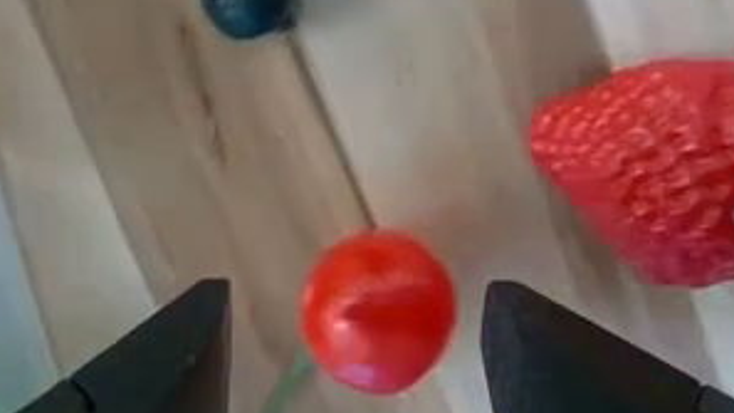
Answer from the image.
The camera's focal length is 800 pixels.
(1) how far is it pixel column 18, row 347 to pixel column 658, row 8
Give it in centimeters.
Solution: 12.3 centimeters.
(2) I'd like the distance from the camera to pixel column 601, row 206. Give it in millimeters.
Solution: 112 millimeters.
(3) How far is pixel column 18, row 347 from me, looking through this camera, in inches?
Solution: 5.6 inches.
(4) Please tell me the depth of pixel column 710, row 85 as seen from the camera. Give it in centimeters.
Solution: 10.2 centimeters.
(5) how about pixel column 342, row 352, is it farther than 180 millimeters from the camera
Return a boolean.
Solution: False
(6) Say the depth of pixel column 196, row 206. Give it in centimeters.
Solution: 13.8 centimeters.
